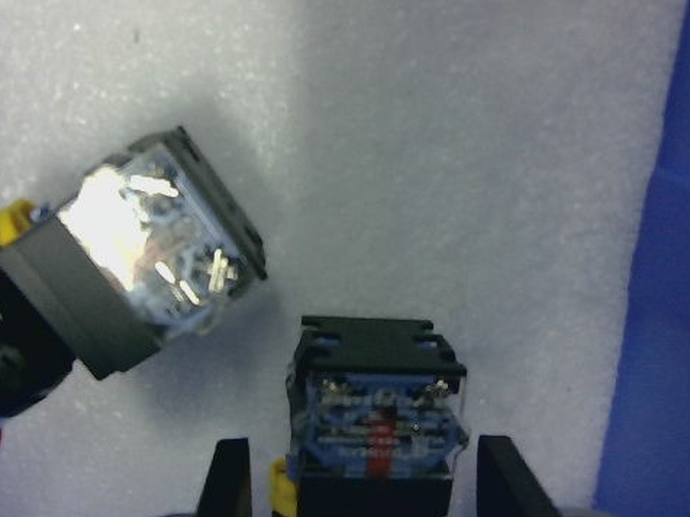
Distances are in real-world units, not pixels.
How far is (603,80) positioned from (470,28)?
0.110ft

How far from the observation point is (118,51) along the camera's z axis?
139 millimetres

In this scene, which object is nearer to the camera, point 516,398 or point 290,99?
point 290,99

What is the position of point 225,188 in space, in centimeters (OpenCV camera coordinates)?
(-2.6, -1.5, 14.7)

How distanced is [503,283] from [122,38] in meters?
0.104

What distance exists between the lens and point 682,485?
154mm

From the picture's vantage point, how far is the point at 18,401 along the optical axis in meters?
0.129

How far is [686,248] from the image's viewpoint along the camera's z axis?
0.150 m

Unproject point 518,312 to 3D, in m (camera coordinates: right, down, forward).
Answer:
(0.042, 0.013, 0.169)

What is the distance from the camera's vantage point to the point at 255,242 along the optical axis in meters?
0.141

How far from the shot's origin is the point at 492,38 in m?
0.149

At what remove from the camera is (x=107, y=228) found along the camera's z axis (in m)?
0.120

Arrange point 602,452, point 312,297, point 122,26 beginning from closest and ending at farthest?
point 122,26 < point 312,297 < point 602,452

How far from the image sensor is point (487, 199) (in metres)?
0.159

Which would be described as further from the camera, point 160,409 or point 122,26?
point 160,409

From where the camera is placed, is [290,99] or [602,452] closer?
[290,99]

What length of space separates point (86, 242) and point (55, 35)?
0.048 meters

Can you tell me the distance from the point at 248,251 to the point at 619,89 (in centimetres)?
9.3

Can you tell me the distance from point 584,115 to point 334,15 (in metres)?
0.062

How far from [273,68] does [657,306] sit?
4.08 inches

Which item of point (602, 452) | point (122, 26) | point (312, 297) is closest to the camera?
point (122, 26)

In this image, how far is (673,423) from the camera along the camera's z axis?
156mm

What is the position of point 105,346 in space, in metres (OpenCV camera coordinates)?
(-0.045, 0.017, 0.126)
